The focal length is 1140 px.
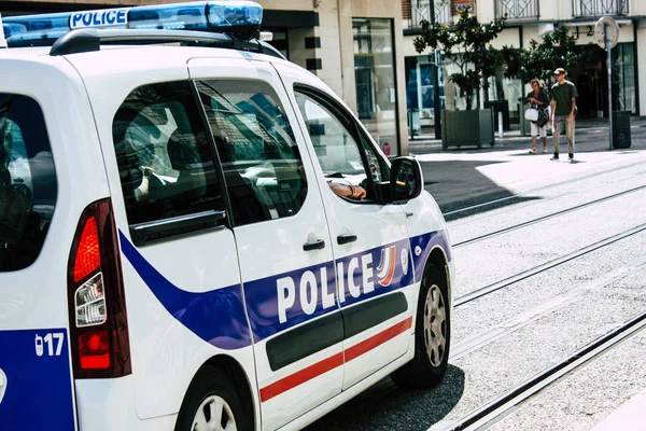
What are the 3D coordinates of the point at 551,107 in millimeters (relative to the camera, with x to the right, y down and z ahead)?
(4843, -2290, 24078)

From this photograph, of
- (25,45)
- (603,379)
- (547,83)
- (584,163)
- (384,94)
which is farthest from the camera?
(547,83)

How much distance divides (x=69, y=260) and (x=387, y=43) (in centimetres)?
2394

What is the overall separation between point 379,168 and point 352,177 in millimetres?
232

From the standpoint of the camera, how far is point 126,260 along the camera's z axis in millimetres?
3619

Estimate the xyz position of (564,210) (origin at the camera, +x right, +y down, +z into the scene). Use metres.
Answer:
(3.08, -0.06, 14.48)

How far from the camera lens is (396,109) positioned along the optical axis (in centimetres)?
2694

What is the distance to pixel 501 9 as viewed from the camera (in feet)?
153

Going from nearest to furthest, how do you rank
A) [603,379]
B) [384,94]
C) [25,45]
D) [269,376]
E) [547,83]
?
[269,376]
[25,45]
[603,379]
[384,94]
[547,83]

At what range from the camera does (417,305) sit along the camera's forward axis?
19.1 feet

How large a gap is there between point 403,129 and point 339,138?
70.0 feet

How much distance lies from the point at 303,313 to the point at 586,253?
6715 millimetres

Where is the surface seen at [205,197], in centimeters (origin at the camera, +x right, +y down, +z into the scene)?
(-43, -6, 410)

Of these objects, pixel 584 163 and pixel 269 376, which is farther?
pixel 584 163

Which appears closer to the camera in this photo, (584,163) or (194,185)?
(194,185)

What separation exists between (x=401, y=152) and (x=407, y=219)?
21.5m

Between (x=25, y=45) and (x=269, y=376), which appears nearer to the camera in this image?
(x=269, y=376)

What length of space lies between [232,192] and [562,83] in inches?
801

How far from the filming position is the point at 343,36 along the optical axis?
2458 centimetres

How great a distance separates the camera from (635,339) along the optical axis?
280 inches

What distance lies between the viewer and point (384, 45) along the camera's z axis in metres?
26.9

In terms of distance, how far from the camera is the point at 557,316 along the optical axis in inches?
312

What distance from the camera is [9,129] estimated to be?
3645mm
